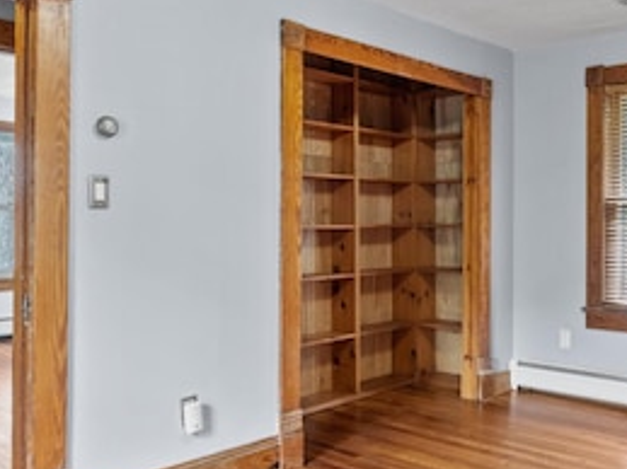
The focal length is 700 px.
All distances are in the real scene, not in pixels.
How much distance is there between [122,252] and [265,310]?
749 millimetres

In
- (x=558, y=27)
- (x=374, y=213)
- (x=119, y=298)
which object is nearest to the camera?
(x=119, y=298)

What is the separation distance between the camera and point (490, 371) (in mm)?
4693

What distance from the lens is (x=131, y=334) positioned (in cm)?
303

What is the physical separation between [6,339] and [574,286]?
6.32m

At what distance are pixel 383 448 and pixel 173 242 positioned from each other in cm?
161

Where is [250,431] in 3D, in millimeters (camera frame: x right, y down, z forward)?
(-265, 925, 3413)

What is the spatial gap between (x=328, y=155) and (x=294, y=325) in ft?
5.72

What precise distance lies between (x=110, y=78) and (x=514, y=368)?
3.28m

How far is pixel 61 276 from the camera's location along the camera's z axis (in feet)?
9.31

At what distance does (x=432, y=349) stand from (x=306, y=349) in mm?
1099

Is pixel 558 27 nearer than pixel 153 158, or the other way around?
pixel 153 158

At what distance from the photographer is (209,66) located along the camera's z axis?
3242 mm

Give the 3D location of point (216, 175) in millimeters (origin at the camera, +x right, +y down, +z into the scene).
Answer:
(-398, -262, 3273)

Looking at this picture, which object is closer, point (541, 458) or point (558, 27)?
point (541, 458)

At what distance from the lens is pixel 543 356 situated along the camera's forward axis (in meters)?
4.71

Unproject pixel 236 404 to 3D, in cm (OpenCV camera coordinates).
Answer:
(-32, 78, 336)

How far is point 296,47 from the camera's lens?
3.53 m

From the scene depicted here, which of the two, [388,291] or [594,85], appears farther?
[388,291]

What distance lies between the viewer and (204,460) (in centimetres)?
324

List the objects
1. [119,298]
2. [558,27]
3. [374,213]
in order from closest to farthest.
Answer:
1. [119,298]
2. [558,27]
3. [374,213]

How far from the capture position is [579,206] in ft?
14.7

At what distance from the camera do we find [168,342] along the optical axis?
3132 mm
